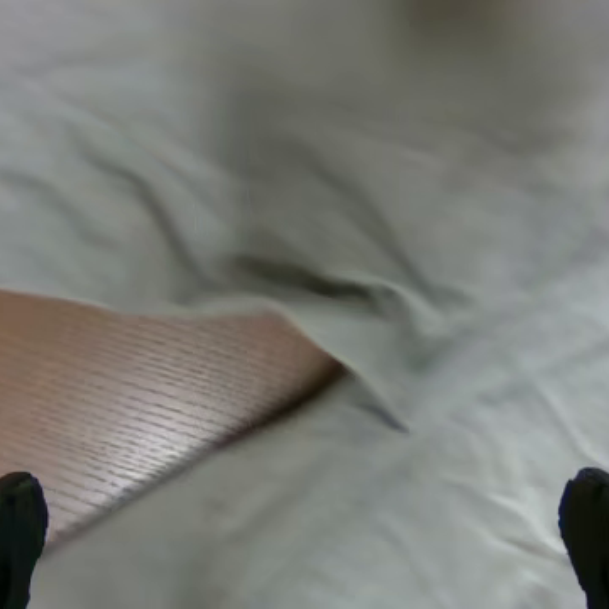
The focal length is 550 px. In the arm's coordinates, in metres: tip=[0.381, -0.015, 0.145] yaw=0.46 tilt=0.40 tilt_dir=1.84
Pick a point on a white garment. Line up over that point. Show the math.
White garment: at (513, 186)
Going straight down, the gripper lands at: (276, 359)
Error right in the picture ≈ 0.107 m
Error up in the picture ≈ 0.080 m
Picture right, in the arm's axes = (cos(yaw), sin(yaw)) = (cos(0.46), sin(0.46)) = (0.896, 0.444)
Picture up, in the arm's axes = (-sin(yaw), cos(yaw)) = (-0.444, 0.896)
Move = error right * picture right + error up * picture up = 0.107 * (0.896, 0.444) + 0.080 * (-0.444, 0.896) = (0.060, 0.119) m
Target = tip + move = (0.381, -0.015) + (0.060, 0.119) = (0.441, 0.104) m
Distance to move = sqrt(0.060^2 + 0.119^2) = 0.133 m
Already lined up (within 0.02 m)? 0.133 >= 0.02, so no
